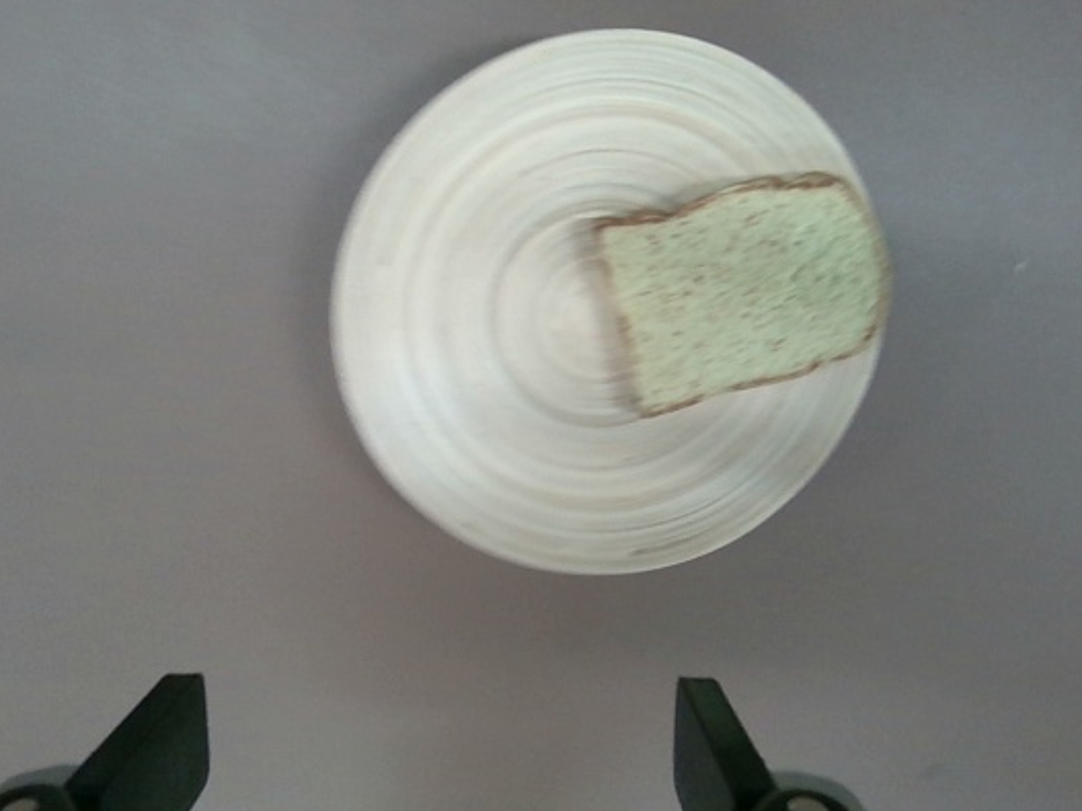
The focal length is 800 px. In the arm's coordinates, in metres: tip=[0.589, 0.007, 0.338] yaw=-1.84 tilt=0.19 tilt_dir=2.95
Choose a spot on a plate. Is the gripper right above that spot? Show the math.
Plate: pixel (477, 358)
Where the gripper would land: (464, 383)
Error right in the picture ≈ 0.007 m
Error up in the picture ≈ 0.014 m
Picture right, in the arm's axes = (cos(yaw), sin(yaw)) = (cos(-1.84), sin(-1.84)) = (-0.266, -0.964)
Picture up, in the arm's axes = (-sin(yaw), cos(yaw)) = (0.964, -0.266)
Move = error right × picture right + error up × picture up = 0.007 × (-0.266, -0.964) + 0.014 × (0.964, -0.266) = (0.012, -0.010) m
New position = tip + move = (0.589, 0.007) + (0.012, -0.010) = (0.601, -0.003) m
Length of the move = √(0.012² + (-0.010)²) = 0.016 m
Lined up (within 0.02 m)? 0.016 < 0.02, so yes
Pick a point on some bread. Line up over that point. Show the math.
Bread: pixel (752, 286)
Where the gripper would land: (464, 383)
Error right in the picture ≈ 0.158 m
Error up in the picture ≈ 0.056 m
Picture right, in the arm's axes = (cos(yaw), sin(yaw)) = (cos(-1.84), sin(-1.84)) = (-0.266, -0.964)
Picture up, in the arm's axes = (-sin(yaw), cos(yaw)) = (0.964, -0.266)
Move = error right × picture right + error up × picture up = 0.158 × (-0.266, -0.964) + 0.056 × (0.964, -0.266) = (0.012, -0.167) m
New position = tip + move = (0.589, 0.007) + (0.012, -0.167) = (0.601, -0.160) m
Length of the move = √(0.012² + (-0.167)²) = 0.167 m
Lined up already (within 0.02 m)? 0.167 ≥ 0.02, so no
